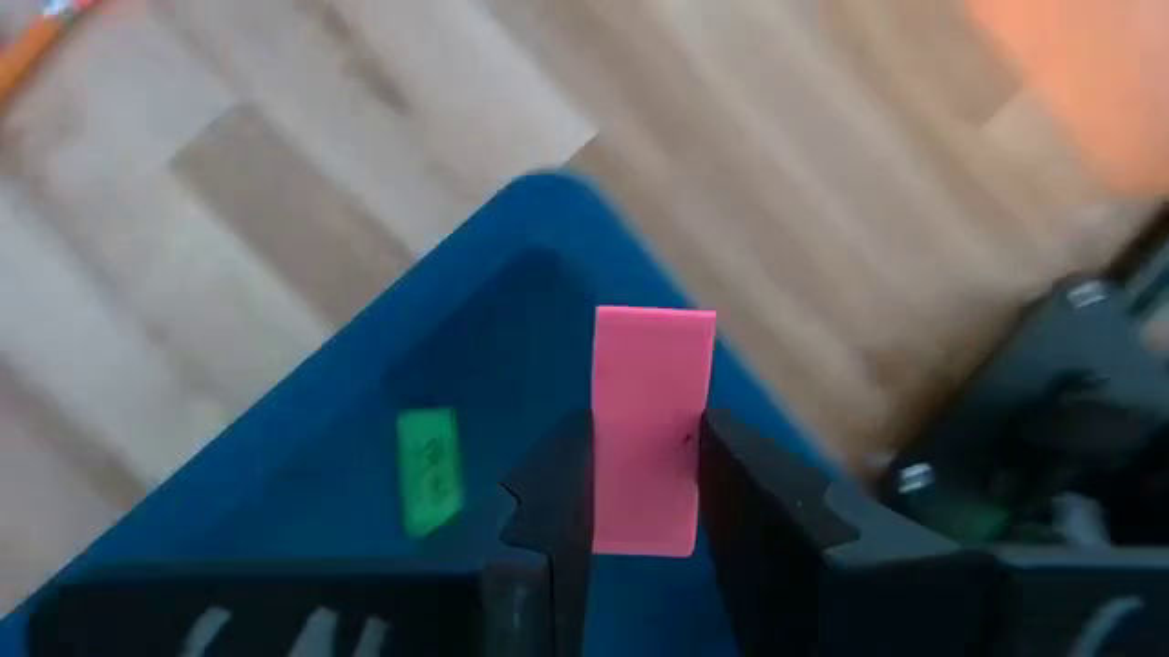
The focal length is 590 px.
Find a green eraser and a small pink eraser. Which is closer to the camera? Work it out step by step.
Green eraser: pixel (428, 466), depth ≈ 22.7 cm
Small pink eraser: pixel (651, 340), depth ≈ 9.5 cm
Comparison: 9.5 < 22.7
Closer: small pink eraser
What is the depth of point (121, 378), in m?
0.220
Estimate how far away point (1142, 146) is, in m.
0.277
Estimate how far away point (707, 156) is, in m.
0.249
